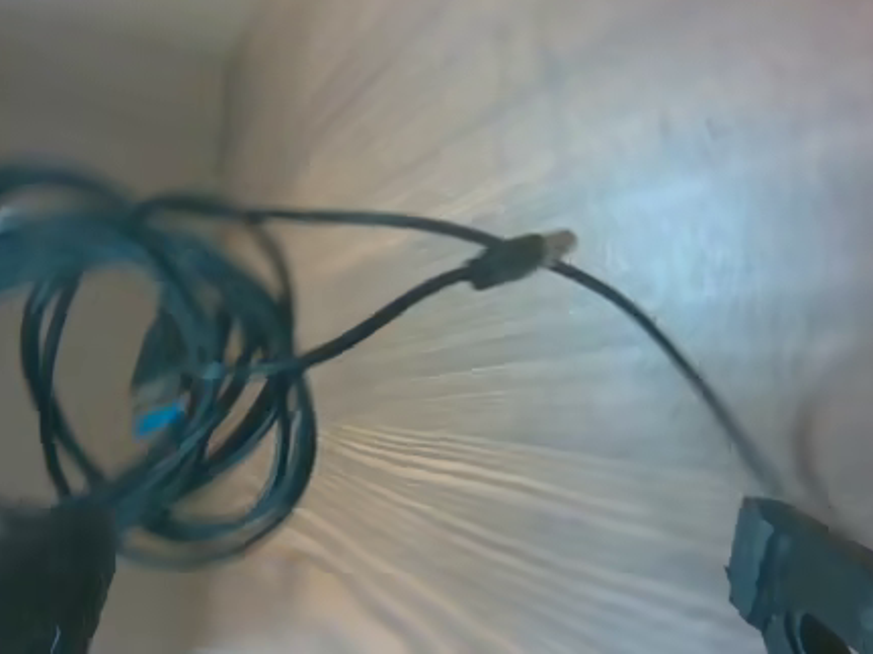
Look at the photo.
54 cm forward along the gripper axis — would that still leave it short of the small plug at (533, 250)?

no

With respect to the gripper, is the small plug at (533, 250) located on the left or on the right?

right

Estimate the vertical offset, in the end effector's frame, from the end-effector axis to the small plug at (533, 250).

4.4 cm down

